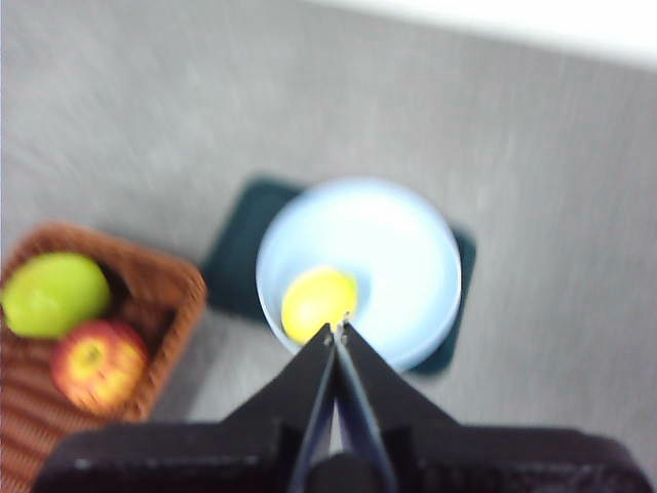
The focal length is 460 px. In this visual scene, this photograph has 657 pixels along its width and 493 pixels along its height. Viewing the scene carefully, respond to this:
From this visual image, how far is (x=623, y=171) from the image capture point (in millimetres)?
527

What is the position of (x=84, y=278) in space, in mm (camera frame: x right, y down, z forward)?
(-225, 30, 415)

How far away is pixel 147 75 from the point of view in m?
0.63

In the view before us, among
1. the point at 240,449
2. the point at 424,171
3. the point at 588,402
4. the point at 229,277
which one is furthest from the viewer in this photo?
the point at 424,171

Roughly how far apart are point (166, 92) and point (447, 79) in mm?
366

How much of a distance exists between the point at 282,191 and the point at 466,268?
8.57 inches

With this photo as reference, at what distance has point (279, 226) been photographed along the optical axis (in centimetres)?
47.1

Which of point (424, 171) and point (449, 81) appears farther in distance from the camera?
point (449, 81)

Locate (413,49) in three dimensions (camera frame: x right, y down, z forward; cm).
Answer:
(10.4, -26.5, 63.1)

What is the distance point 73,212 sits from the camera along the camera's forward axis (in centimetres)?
52.7

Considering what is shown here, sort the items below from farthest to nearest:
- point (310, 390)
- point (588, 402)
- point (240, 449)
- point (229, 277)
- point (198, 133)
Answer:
point (198, 133) → point (229, 277) → point (588, 402) → point (310, 390) → point (240, 449)

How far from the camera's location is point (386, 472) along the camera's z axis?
0.231 feet

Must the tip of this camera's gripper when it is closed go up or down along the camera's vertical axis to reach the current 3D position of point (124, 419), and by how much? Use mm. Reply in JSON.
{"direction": "down", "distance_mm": 115}

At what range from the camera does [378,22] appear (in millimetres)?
658

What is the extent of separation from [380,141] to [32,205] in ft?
1.35

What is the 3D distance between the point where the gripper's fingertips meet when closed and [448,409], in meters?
0.33

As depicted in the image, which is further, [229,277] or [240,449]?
[229,277]

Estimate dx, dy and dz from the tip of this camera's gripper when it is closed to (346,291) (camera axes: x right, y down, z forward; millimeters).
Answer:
(8, 12, 288)

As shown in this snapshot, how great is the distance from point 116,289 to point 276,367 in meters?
0.18

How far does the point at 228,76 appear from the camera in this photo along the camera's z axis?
62.1 centimetres

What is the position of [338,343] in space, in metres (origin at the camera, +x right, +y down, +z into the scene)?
(0.000, 0.024, 0.113)

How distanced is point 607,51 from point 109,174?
651 millimetres

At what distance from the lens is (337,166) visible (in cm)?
54.5

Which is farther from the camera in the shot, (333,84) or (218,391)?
(333,84)

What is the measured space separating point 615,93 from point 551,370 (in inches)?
14.63

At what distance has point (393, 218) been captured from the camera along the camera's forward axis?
1.605 ft

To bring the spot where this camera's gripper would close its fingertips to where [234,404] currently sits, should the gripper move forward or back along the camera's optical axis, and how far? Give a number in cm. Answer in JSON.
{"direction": "forward", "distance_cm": 30.1}
